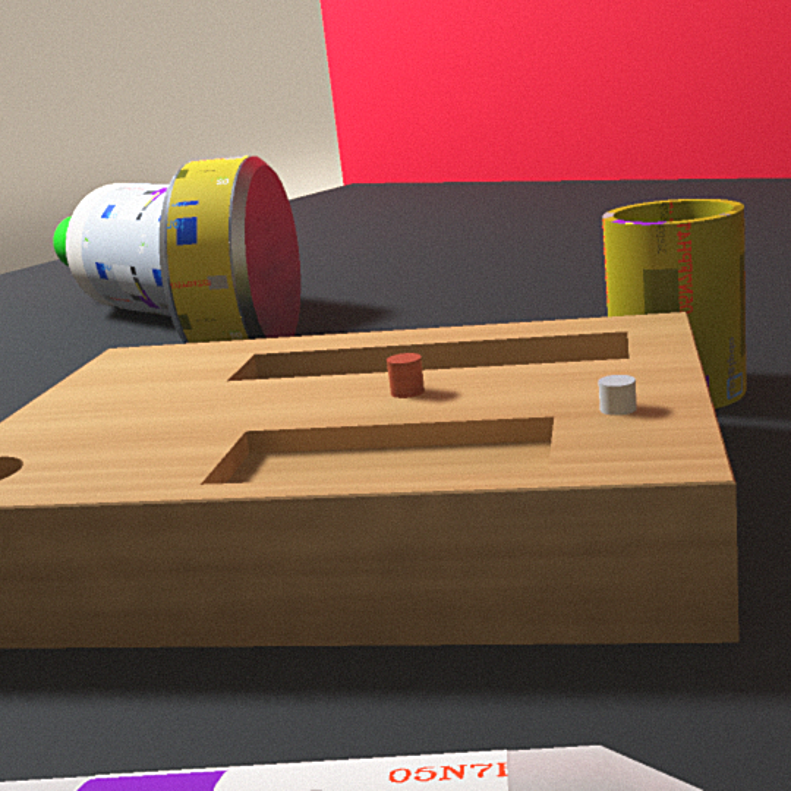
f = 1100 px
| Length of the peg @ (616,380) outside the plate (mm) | 7 mm |
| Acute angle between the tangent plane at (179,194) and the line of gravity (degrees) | 52° |
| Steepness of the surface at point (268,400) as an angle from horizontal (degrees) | 0° |
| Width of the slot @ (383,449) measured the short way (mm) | 34 mm |
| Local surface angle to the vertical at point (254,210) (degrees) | 0° |
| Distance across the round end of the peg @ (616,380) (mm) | 9 mm |
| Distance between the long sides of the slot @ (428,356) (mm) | 27 mm |
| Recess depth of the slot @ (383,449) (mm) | 6 mm |
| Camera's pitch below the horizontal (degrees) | 18° |
